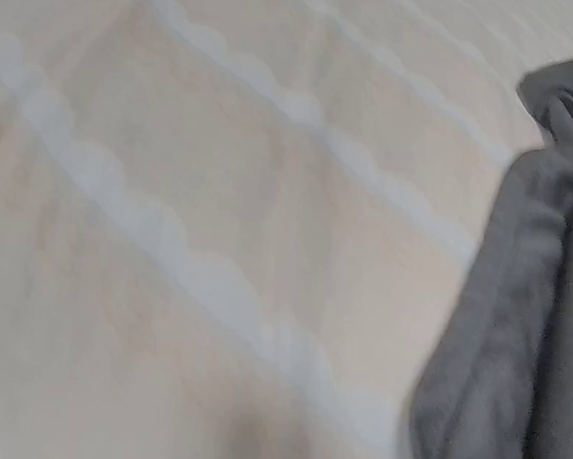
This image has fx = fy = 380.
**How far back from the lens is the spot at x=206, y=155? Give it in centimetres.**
Looks like 13 cm.

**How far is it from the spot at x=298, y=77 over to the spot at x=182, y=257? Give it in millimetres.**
Just about 97 mm.

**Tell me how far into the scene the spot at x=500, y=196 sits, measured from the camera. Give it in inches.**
Approximately 6 in.

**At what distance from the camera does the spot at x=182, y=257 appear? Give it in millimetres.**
It's roughly 110 mm from the lens.

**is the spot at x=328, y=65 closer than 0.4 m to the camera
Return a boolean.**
true

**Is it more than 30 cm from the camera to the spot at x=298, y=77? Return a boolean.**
false

